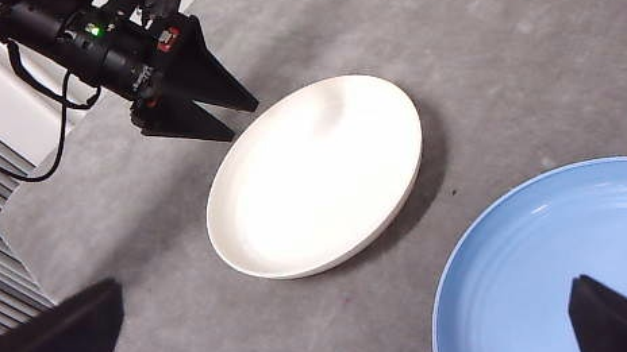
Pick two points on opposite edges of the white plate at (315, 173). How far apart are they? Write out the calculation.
Actual span ~ 19.3 cm
Opposite edges: (228, 266), (403, 91)
Span in the image = sqrt((403 - 228)**2 + (266 - 91)**2) = 247 px
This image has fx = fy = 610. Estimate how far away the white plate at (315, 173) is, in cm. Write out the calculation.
Depth = focal length * actual span / span in the image = 610 * 19.3 / 247 = 47.7 cm
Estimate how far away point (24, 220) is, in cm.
71.0
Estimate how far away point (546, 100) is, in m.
0.448
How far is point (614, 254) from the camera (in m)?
0.352
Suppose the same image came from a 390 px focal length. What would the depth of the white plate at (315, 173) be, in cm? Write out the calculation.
Depth = focal length * actual span / span in the image = 390 * 19.3 / 247 = 30.5 cm
